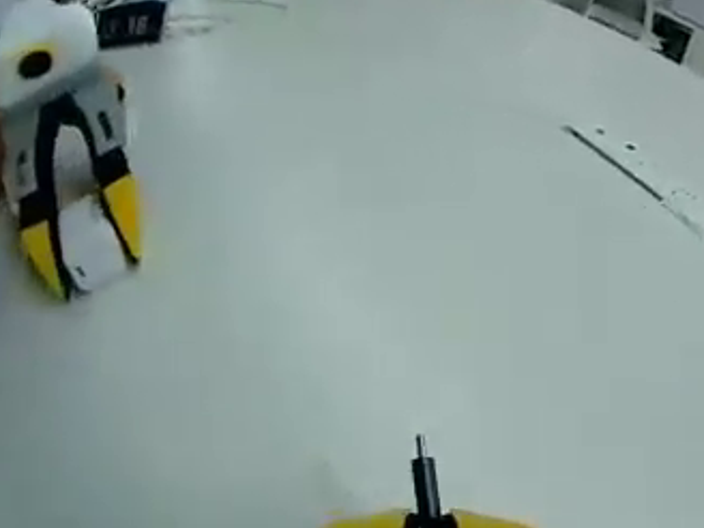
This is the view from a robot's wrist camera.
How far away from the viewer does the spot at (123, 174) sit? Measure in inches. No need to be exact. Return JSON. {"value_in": 10}
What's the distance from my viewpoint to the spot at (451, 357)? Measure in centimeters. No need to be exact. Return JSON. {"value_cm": 21}
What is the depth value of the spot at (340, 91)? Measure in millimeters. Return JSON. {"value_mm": 428}
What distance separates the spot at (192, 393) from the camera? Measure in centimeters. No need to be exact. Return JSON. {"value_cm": 20}
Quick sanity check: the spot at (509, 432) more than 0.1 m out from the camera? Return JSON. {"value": true}
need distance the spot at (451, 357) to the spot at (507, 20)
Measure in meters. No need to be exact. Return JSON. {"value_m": 0.75}
